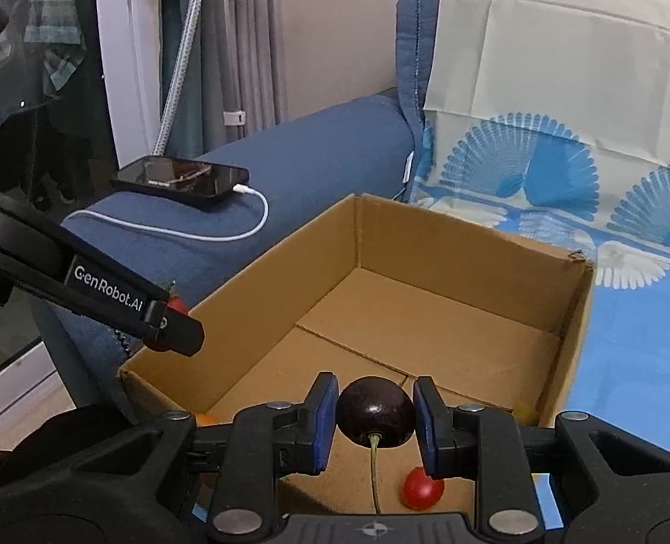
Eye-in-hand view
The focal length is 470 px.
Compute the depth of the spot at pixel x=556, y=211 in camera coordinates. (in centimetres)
70.5
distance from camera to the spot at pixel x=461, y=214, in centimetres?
76.7
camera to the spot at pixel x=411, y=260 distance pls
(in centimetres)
53.8
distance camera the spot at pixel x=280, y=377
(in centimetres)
44.1
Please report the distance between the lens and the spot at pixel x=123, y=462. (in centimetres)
7.8
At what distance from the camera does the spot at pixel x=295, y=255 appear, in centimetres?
47.2
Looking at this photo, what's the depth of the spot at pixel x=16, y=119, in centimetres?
119.0
